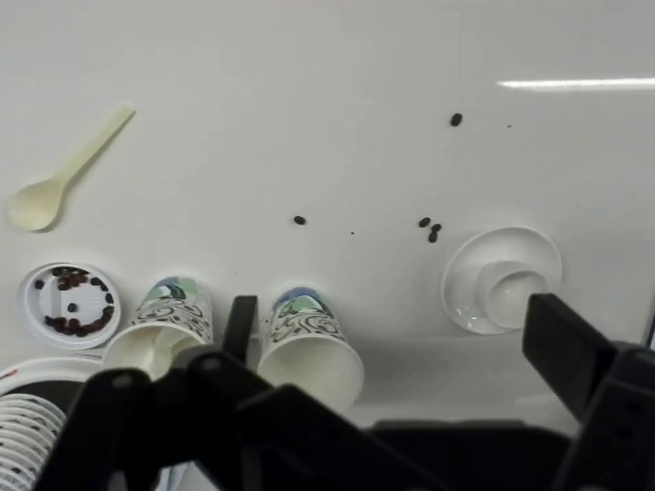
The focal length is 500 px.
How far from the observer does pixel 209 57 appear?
40.3cm

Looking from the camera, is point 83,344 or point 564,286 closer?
point 83,344

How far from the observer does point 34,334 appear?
1.547 ft

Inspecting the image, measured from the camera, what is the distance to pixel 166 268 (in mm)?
467

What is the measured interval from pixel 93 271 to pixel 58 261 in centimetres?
3.4

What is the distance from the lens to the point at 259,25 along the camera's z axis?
40.0 cm

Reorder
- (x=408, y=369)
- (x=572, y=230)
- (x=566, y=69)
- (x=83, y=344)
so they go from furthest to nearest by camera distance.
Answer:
(x=408, y=369) > (x=572, y=230) > (x=83, y=344) > (x=566, y=69)

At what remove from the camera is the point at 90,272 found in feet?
1.493

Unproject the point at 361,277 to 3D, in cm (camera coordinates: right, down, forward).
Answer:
(3.4, 3.2, 49.9)

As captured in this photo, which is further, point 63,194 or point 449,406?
point 449,406

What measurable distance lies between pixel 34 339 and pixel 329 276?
296mm

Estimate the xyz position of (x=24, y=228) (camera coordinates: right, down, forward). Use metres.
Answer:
(-0.271, -0.015, 0.433)

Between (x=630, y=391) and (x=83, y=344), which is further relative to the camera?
(x=83, y=344)

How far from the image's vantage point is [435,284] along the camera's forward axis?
513 millimetres

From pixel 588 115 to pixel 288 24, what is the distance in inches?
11.00

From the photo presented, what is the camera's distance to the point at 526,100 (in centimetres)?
45.3

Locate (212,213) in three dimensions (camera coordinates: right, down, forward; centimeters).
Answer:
(-10.5, -2.9, 45.3)

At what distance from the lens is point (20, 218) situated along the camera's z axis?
0.421 m

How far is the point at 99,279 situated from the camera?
45.4 cm

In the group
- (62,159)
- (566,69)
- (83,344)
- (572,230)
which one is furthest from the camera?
(572,230)

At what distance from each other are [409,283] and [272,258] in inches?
5.52

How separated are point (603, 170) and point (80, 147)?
47.3 centimetres

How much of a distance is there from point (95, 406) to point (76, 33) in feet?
1.245
